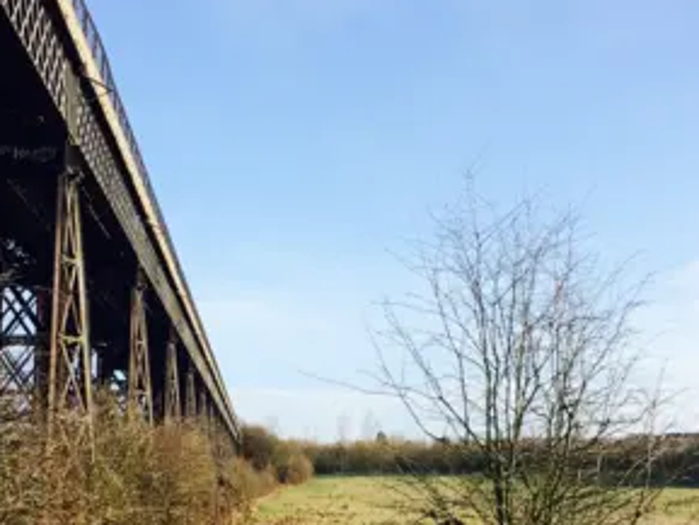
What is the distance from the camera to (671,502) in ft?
35.6

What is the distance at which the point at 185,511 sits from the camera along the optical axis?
1522 centimetres

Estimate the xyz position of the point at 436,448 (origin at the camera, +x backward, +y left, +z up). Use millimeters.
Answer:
(-10763, -858, -1853)

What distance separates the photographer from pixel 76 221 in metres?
19.5

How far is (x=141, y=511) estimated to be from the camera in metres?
12.7

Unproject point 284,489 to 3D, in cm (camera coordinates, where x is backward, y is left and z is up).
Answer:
(-5947, 363, -1259)

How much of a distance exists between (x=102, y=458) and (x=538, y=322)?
643 cm

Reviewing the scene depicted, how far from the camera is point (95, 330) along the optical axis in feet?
144

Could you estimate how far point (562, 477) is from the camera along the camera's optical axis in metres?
9.99

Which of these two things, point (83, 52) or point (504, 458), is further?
point (83, 52)

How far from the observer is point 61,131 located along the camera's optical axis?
18.5 meters

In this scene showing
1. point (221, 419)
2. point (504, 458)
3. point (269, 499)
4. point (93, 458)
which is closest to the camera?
point (504, 458)

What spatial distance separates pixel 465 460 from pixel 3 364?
201 inches

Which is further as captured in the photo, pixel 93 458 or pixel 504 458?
pixel 93 458

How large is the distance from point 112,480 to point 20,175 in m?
8.47

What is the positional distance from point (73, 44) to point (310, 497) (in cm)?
3532

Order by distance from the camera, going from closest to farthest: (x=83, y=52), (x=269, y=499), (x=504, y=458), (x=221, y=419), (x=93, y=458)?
(x=504, y=458) → (x=93, y=458) → (x=83, y=52) → (x=269, y=499) → (x=221, y=419)

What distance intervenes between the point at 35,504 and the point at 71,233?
1052 centimetres

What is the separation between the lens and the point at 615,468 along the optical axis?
10.3 metres

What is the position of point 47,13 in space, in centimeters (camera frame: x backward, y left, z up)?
(-1682, 465, 380)

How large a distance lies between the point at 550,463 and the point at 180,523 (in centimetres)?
619

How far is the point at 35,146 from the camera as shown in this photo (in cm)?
1935

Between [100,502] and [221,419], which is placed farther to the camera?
[221,419]
